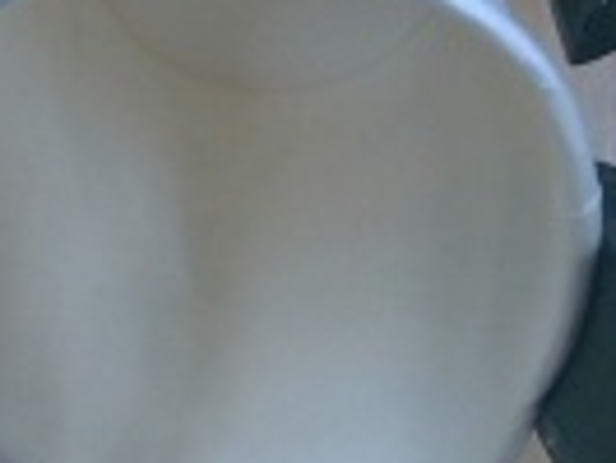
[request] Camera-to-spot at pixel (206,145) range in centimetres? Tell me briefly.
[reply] Roughly 14.3 centimeters.
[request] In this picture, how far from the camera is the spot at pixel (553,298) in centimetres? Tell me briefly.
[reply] Close to 9.5 centimeters.
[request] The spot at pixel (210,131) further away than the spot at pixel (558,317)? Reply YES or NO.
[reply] YES
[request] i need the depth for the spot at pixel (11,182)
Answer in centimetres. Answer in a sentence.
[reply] It's about 10.5 centimeters away.
